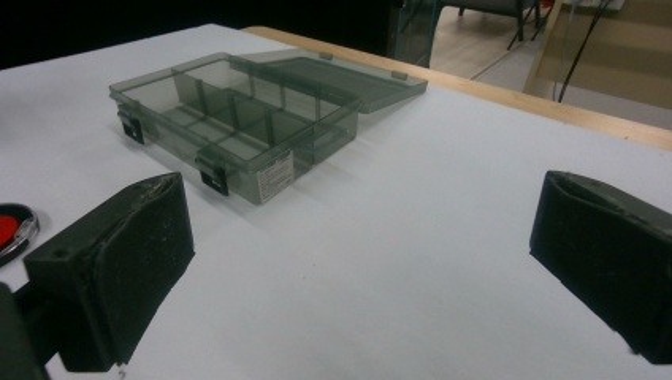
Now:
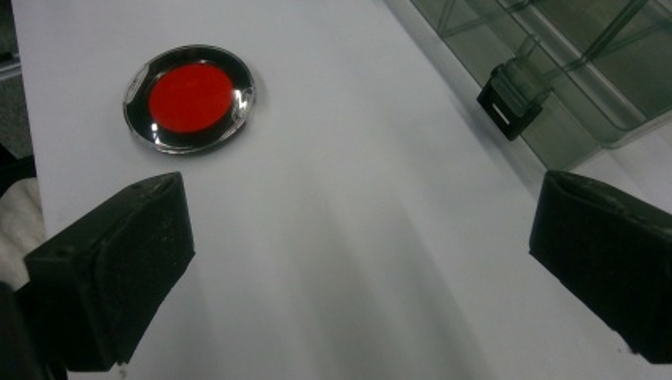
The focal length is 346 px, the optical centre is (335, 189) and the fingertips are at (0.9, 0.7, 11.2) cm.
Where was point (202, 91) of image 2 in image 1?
out of view
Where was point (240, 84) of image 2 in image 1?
[23, 218]
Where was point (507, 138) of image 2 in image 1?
[225, 195]
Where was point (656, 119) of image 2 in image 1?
[281, 145]
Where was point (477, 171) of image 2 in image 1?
[208, 218]
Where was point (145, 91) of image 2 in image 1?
out of view
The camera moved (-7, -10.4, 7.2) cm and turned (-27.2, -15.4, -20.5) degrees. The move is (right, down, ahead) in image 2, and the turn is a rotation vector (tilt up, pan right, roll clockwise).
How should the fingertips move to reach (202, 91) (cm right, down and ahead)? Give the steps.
Same point in image 1: out of view, so can't triangulate
Depth by eye ≈ 16.5 cm
Right of the camera = (x − centre x) × depth ÷ focal length = (202 − 335) × 16.5 ÷ 346 = -6.3 cm
Down from the camera = (y − centre y) × depth ÷ focal length = (91 − 189) × 16.5 ÷ 346 = -4.7 cm
Offset = (right, down, depth) − fingertips = (-6.3, -4.7, 16.5) − (0.9, 0.7, 11.2) = (-7.2, -5.4, 5.3) cm
Between the fingers? no
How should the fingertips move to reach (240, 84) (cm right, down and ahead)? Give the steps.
Same point in image 1: (23, 218)
Lens distortion: small
Corrected for the turn = (23, 218) rotated by (27.2, 15.4, 20.5) degrees = (168, -36)
Parallax in y = -36 − 84 = -120 px
Pixels from centre = -36 − 189 = -225 px
Depth = (focal length × move down − pixels from centre × move ahead) ÷ parallax = (346 × (-10.4) − (-225) × 7.2) ÷ (-120) = (-3598.4 − (-1620)) ÷ (-120) = -1978.4 ÷ (-120) = 16.5 cm
Right of the camera = (x − centre x) × depth ÷ focal length = (240 − 335) × 16.5 ÷ 346 = -4.5 cm
Down from the camera = (y − centre y) × depth ÷ focal length = (84 − 189) × 16.5 ÷ 346 = -5.0 cm
Offset = (right, down, depth) − fingertips = (-4.5, -5.0, 16.5) − (0.9, 0.7, 11.2) = (-5.4, -5.7, 5.3) cm
Between the fingers? no
